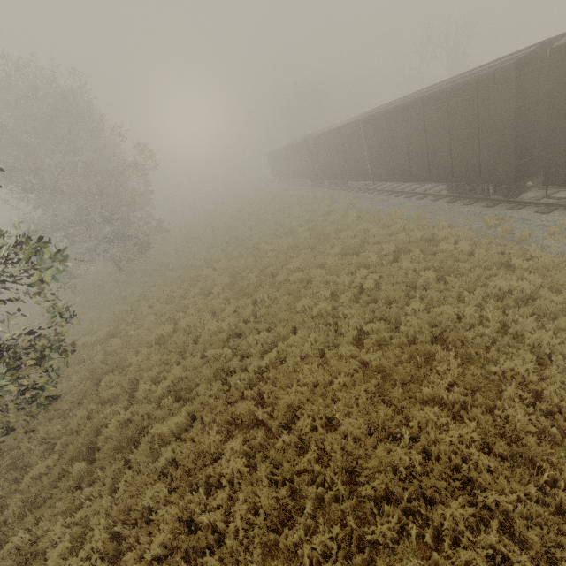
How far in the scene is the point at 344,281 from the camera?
11484mm

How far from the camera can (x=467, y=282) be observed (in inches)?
324

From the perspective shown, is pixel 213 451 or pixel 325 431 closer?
pixel 325 431

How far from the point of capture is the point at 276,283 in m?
12.8

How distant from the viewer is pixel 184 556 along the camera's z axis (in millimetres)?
4695

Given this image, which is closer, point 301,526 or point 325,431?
point 301,526

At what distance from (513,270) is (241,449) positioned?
9.34m

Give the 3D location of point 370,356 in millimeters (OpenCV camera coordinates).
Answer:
(2187, 1854, 7105)

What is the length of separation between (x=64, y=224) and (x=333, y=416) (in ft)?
73.9

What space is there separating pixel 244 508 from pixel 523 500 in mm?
4191

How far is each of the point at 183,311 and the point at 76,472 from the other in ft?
25.0

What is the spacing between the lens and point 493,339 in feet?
22.1

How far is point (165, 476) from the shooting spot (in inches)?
256

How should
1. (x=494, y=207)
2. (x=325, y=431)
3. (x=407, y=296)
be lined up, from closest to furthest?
(x=325, y=431) < (x=407, y=296) < (x=494, y=207)

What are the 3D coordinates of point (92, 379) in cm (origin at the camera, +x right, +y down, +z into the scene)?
(-697, 354, 1035)

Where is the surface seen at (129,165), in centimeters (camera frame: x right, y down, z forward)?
(-1310, -1000, 2416)

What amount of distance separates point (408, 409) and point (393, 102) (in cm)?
1569

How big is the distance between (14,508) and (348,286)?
10.7 m

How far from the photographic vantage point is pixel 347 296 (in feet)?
34.7

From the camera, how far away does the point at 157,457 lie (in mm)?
6750

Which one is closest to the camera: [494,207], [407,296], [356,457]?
[356,457]

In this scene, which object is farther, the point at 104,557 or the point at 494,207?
the point at 494,207

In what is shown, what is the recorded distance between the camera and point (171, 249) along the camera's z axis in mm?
28859
